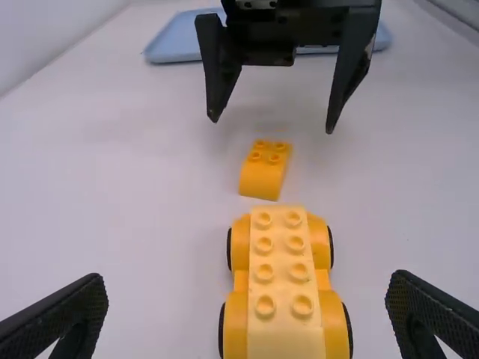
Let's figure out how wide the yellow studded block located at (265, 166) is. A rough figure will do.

33 mm

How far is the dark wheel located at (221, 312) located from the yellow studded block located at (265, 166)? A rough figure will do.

113 mm

